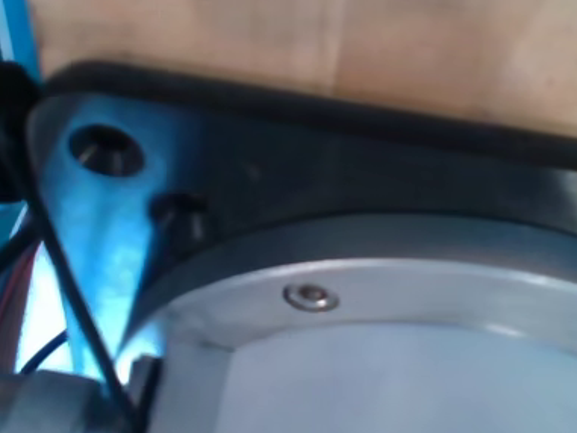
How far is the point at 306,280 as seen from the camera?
0.457 ft

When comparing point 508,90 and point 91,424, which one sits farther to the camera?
point 91,424

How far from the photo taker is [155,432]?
144 mm

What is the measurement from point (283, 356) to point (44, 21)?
0.200 feet

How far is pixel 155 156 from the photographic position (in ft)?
0.47

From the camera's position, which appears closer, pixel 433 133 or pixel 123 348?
pixel 433 133

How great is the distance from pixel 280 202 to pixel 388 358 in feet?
0.10

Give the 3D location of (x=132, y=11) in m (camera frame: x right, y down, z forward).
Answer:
(-0.022, -0.028, 0.126)

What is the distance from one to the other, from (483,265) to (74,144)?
0.212 ft

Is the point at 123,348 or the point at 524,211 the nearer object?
the point at 524,211

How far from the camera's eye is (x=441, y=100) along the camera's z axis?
13.0 cm

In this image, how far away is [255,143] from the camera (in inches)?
5.34

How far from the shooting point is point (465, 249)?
5.02 inches

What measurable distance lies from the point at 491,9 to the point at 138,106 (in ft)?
0.17

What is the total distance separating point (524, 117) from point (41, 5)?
0.07 metres

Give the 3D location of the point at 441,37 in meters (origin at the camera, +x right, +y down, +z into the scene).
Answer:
(0.020, -0.024, 0.122)

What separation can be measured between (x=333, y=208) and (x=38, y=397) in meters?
0.06

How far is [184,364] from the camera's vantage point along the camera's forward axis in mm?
151

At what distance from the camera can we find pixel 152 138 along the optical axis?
5.47 inches

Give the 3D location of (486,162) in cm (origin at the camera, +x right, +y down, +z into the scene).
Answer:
(2.8, -0.8, 13.1)

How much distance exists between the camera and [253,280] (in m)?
0.14
